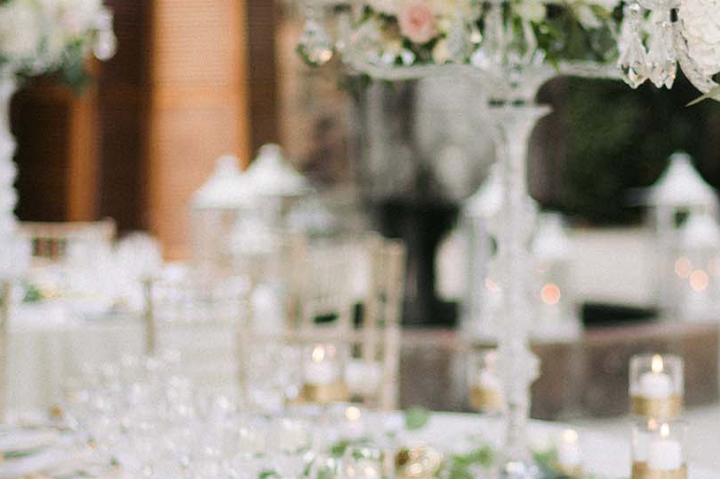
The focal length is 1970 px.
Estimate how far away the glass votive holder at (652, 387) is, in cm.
397.7
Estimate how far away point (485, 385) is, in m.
4.641
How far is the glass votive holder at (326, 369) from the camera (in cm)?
463.3
